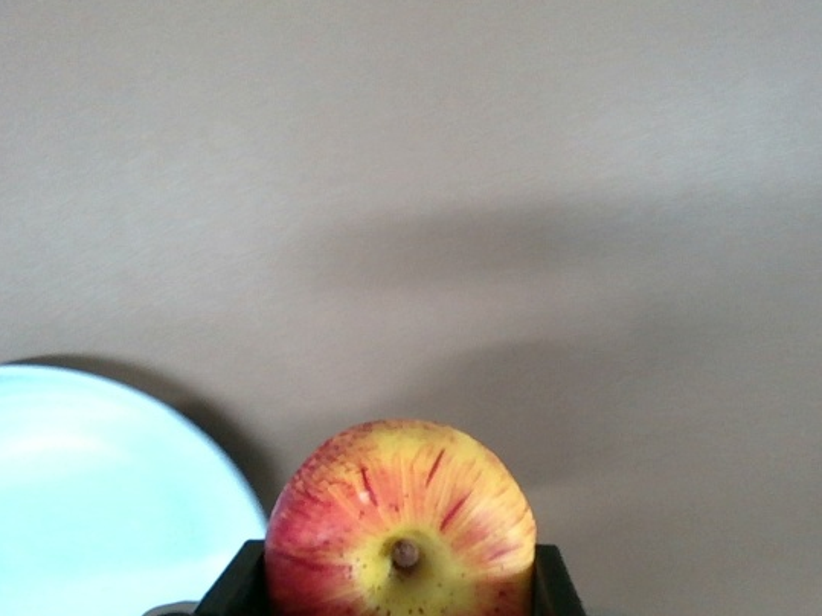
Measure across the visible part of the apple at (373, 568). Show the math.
Actual span ≈ 6.3 cm
Opposite edges: (266, 568), (531, 568)
Span in pixels = 531 − 266 = 265 px
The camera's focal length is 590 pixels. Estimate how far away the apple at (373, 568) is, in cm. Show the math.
Depth = focal length × actual span / span in pixels = 590 × 6.3 / 265 = 14.0 cm
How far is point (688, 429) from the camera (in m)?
0.31
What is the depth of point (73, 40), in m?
0.23
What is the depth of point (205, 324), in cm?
26.2
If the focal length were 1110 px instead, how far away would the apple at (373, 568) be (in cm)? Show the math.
Depth = focal length × actual span / span in pixels = 1110 × 6.3 / 265 = 26.4 cm
